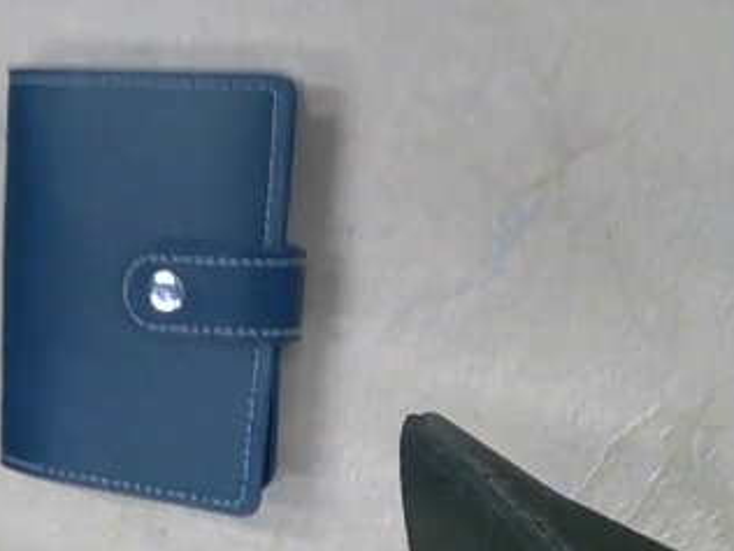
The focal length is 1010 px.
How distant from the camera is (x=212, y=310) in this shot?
23.1cm

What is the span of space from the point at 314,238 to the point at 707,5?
0.323 ft

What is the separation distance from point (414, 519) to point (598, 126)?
0.414 feet

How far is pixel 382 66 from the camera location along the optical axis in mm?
245

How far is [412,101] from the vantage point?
0.24 m

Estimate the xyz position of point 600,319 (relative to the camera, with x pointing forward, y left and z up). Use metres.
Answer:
(0.239, -0.051, -0.010)

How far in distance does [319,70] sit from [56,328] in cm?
9.0

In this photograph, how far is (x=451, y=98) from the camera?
24.2cm

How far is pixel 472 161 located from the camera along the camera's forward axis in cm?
24.2

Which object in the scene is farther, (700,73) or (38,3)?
(38,3)

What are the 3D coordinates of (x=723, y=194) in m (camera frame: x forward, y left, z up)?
(0.233, -0.075, 0.017)

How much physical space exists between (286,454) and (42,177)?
9.3cm

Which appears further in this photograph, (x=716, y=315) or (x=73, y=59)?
(x=73, y=59)

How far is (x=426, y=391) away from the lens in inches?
9.75

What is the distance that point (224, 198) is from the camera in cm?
23.3

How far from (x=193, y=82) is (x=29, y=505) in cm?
12.8

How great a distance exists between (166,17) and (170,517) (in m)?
0.13

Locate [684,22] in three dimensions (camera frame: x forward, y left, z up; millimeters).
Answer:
(232, -66, 54)

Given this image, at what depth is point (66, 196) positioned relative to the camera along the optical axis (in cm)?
24.2

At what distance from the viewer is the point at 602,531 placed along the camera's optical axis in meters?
0.10
